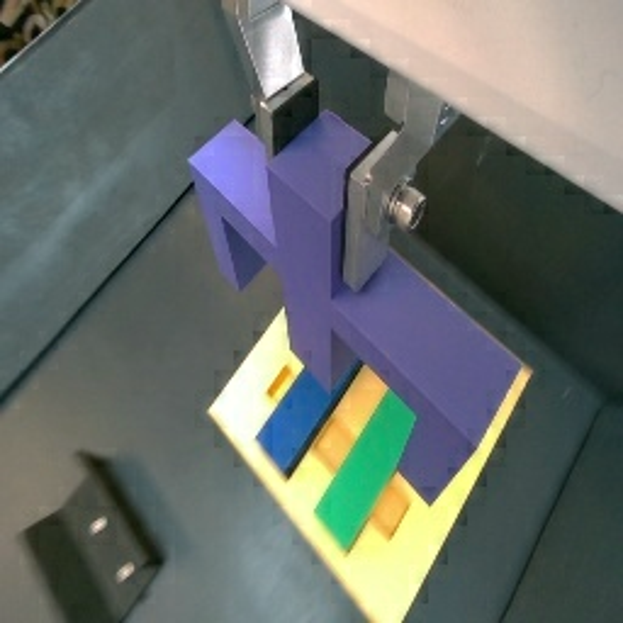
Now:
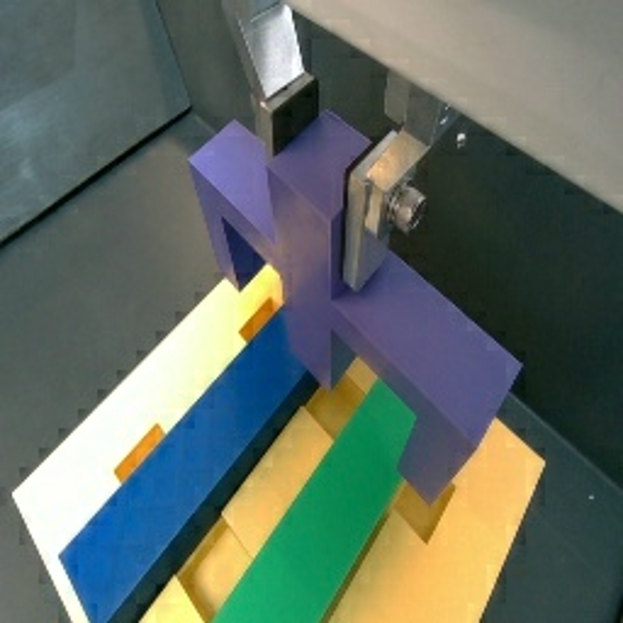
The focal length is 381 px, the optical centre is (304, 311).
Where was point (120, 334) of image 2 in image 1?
[239, 301]
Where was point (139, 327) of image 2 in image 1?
[252, 295]
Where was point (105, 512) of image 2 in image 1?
[275, 416]
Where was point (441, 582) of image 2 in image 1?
hidden
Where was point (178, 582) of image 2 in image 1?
[313, 451]
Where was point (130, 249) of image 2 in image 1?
hidden
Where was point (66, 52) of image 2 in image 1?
[170, 81]
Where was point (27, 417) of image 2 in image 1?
[190, 361]
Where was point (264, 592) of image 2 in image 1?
[366, 452]
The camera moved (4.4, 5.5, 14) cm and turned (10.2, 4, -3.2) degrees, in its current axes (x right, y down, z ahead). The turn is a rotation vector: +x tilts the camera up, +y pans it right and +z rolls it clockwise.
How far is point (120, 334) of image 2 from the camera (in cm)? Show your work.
Match in image 1: (239, 301)
Lens distortion: small
With the camera's turn undone = (239, 301) rotated by (-10.2, -4, 3.2) degrees = (209, 365)
Disparity in x = 209 − 120 = 89 px
Pixels from centre = 209 − 304 = -95 px
Depth = (focal length × move right − pixels from centre × move ahead) ÷ disparity = (381 × 4.4 − (-95) × 14) ÷ 89 = (1676.4 − (-1330)) ÷ 89 = 3006.4 ÷ 89 = 33.8 cm
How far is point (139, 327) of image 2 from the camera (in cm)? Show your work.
Match in image 1: (252, 295)
Lens distortion: small
With the camera's turn undone = (252, 295) rotated by (-10.2, -4, 3.2) degrees = (223, 360)
Disparity in x = 223 − 139 = 84 px
Pixels from centre = 223 − 304 = -81 px
Depth = (focal length × move right − pixels from centre × move ahead) ÷ disparity = (381 × 4.4 − (-81) × 14) ÷ 84 = (1676.4 − (-1134)) ÷ 84 = 2810.4 ÷ 84 = 33.5 cm
